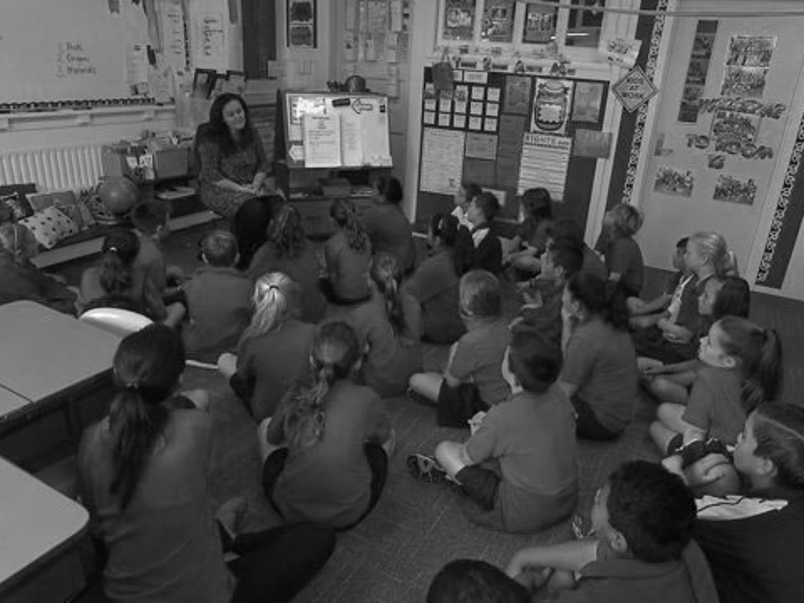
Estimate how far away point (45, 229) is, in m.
3.867
